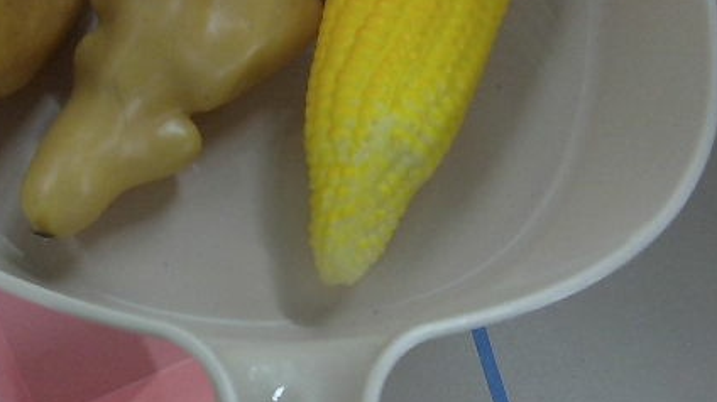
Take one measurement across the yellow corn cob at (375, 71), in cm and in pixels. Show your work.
Physical size ≈ 3.8 cm
Edges: (315, 53), (470, 101)
Size in pixels = √((470 − 315)² + (101 − 53)²) = 162 px
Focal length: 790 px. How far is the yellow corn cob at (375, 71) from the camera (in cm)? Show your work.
Distance = focal length × physical size ÷ size in pixels = 790 × 3.8 ÷ 162 = 18.5 cm
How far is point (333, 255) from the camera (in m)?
0.178
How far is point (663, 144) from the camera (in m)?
0.177
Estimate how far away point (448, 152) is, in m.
0.204
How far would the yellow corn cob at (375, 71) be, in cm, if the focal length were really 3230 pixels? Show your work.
Distance = focal length × physical size ÷ size in pixels = 3230 × 3.8 ÷ 162 = 75.8 cm
